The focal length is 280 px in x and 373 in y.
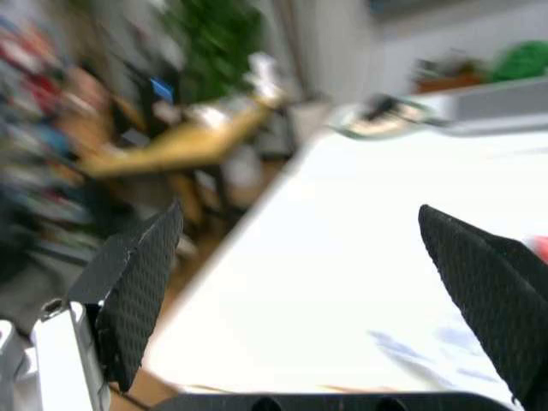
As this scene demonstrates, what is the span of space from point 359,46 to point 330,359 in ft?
7.886

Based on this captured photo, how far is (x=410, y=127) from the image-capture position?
60.0cm

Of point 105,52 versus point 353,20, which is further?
point 105,52

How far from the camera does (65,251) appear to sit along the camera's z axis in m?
2.460

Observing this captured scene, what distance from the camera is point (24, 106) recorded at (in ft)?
7.260

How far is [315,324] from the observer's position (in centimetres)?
29.9

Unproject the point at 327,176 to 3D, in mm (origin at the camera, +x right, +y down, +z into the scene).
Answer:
(106, -45, 533)

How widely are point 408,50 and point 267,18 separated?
4.136 feet

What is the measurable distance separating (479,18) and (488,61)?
0.233 meters

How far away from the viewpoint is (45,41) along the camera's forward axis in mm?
2200

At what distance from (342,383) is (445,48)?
237.4 cm

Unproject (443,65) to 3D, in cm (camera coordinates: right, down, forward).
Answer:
(115.3, -72.2, 185.7)

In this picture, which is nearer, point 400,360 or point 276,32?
point 400,360

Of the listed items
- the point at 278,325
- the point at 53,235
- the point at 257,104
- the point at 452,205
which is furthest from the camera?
the point at 53,235

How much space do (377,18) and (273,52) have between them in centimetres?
96.0

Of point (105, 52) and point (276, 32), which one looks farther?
point (105, 52)

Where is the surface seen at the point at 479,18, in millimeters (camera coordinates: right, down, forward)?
(1415, -970, 1875)

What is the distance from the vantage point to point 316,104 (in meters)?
2.308

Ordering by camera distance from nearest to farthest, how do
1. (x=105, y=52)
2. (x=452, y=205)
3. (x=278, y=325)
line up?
(x=278, y=325) → (x=452, y=205) → (x=105, y=52)

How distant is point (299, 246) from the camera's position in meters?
0.403

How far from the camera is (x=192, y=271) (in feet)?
6.155

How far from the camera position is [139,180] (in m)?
1.762

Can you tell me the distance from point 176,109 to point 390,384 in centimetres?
162.3
